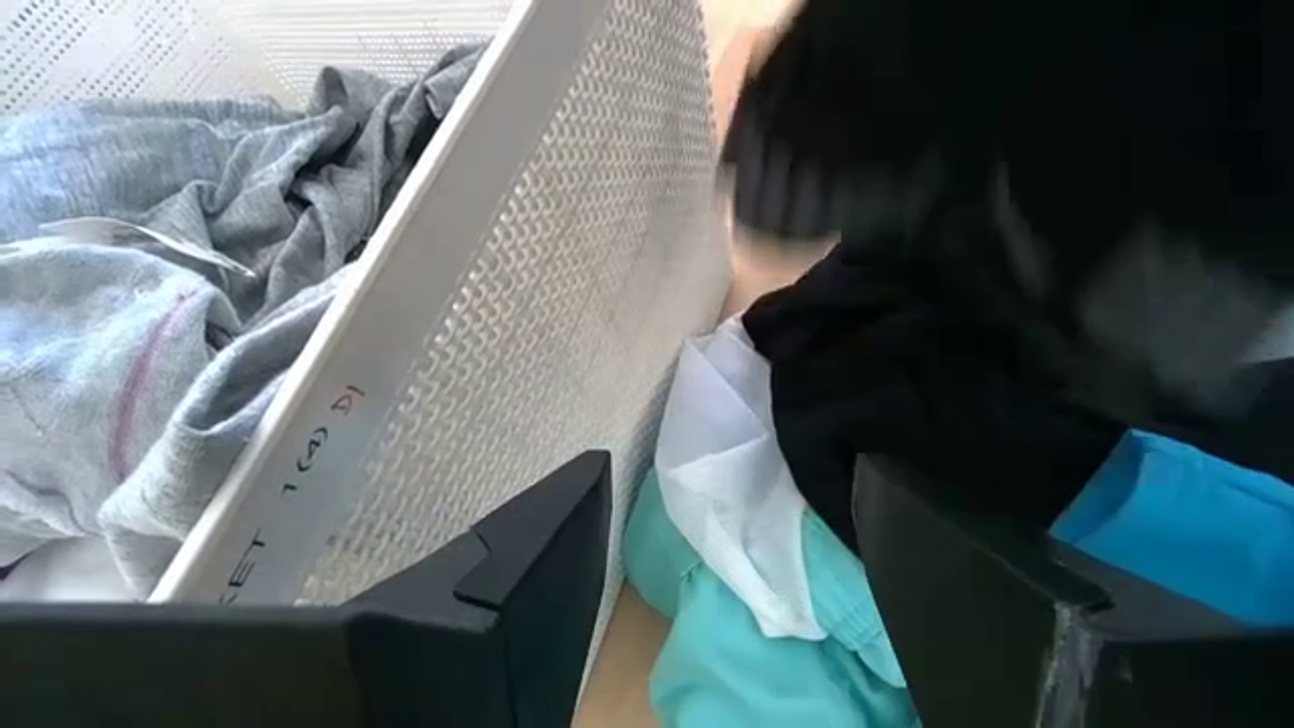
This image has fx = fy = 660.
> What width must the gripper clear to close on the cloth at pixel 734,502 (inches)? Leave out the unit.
1.6
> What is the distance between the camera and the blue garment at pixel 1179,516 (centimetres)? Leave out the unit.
16.6
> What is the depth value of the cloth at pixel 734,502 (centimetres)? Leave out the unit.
19.9
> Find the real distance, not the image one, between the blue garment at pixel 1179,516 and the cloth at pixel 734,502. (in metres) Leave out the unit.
0.115
